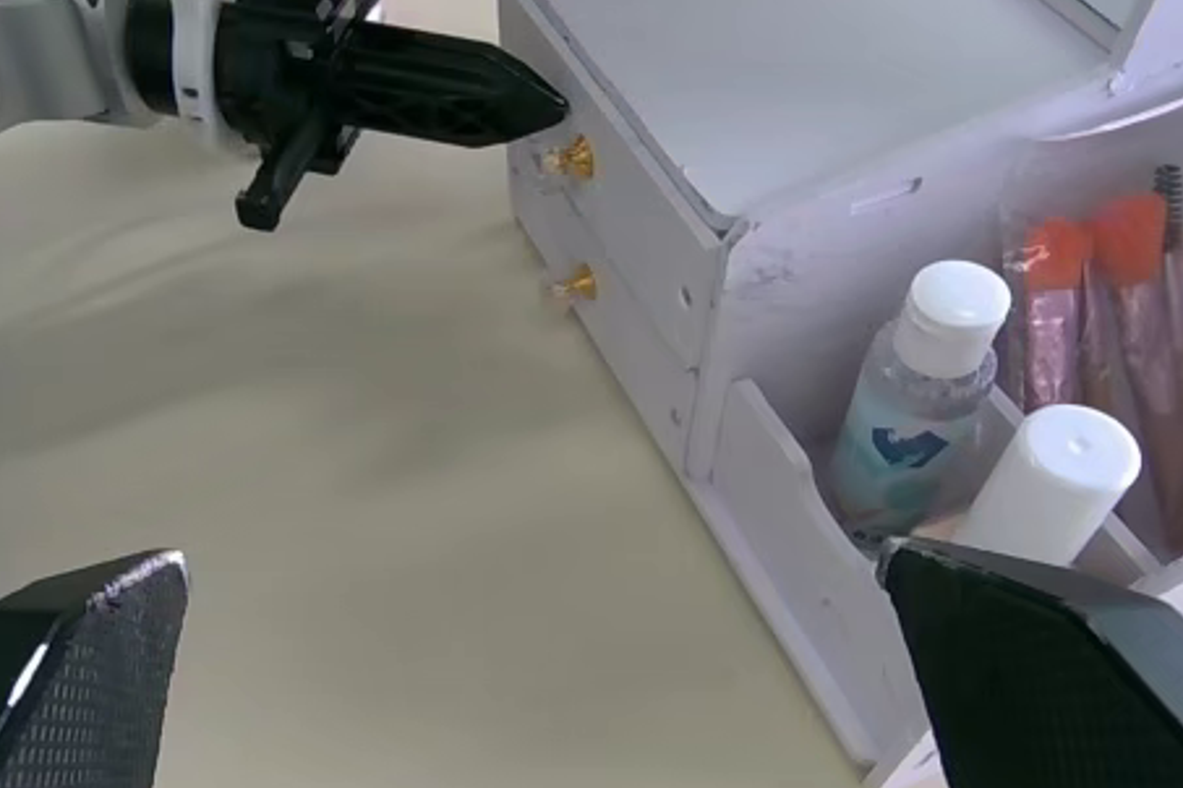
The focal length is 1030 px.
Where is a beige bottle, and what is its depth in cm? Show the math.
Pixel: (1048, 486)
Opposite edges: (1001, 460), (1104, 521)
Span in the image = √((1104 − 1001)² + (521 − 460)²) = 120 px
Physical span ≈ 2.7 cm
Distance from the camera = focal length × physical span / span in the image = 1030 × 2.7 / 120 = 23.2 cm
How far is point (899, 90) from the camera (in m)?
0.290
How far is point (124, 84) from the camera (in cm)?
34.8
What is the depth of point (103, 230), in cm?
47.8
